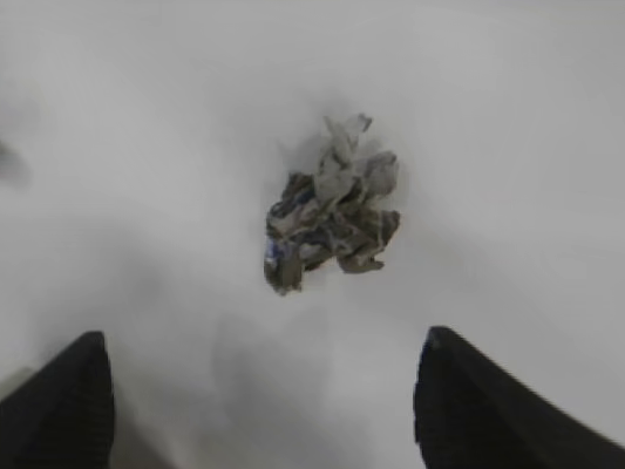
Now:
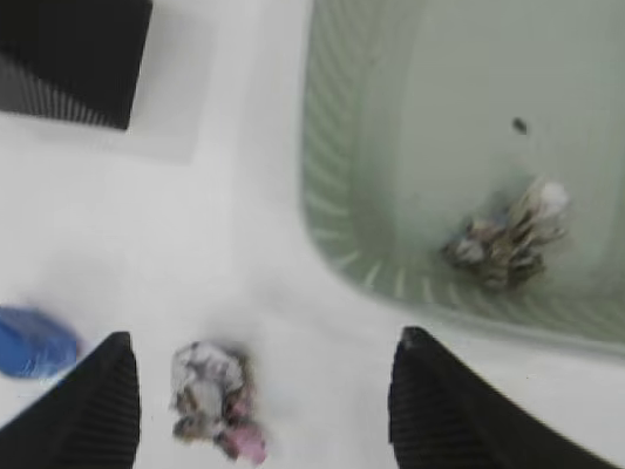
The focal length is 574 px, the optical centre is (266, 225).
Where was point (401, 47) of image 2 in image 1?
out of view
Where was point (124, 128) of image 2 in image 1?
out of view
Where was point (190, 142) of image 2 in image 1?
out of view
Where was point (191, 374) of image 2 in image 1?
out of view
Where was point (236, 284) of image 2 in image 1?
out of view
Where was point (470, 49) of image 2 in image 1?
out of view
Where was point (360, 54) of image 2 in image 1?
out of view
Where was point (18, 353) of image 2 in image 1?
out of view
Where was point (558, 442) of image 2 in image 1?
on the gripper
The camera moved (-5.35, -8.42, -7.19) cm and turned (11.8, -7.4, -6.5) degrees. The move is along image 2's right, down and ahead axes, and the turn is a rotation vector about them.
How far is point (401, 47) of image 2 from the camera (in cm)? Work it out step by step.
In image 1: out of view, so can't triangulate
Depth by eye ≈ 26.1 cm
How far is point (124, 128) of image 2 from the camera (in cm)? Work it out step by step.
In image 1: out of view, so can't triangulate
Depth by eye ≈ 27.9 cm
